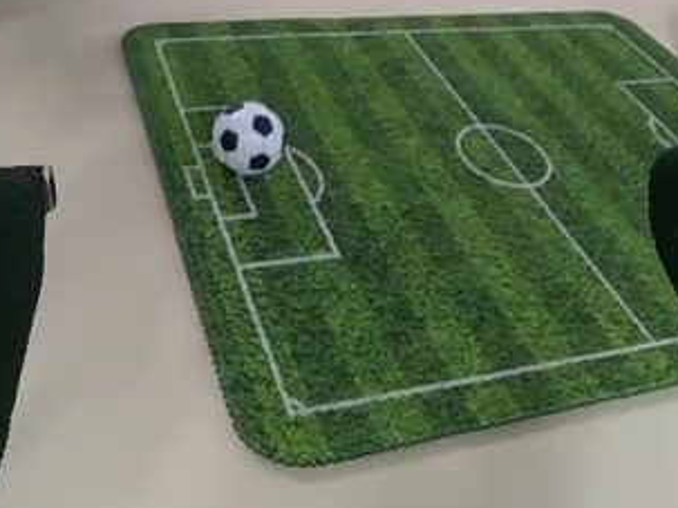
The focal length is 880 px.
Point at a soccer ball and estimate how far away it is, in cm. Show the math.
Location: (247, 135)
Edges: (247, 101), (247, 175)
Apparent size = 175 - 101 = 74 px
Physical size ≈ 2.2 cm
Depth = focal length · physical size / apparent size = 880 · 2.2 / 74 = 26.2 cm
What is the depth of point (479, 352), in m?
0.223
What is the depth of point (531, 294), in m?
0.244
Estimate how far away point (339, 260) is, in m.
0.245
